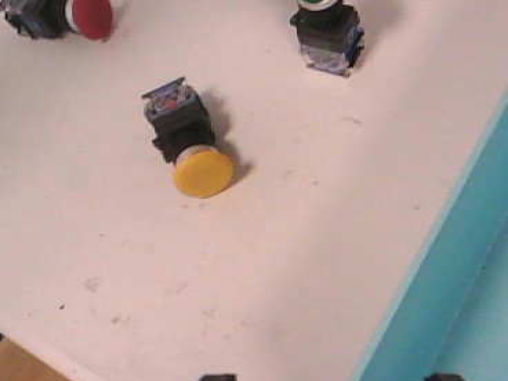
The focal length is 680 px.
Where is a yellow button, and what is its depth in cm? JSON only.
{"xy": [203, 173], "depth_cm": 42.3}
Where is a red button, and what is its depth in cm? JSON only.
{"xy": [90, 7], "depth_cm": 50.2}
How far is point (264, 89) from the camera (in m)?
0.470
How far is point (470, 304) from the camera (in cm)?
37.3
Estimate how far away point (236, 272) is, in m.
0.415
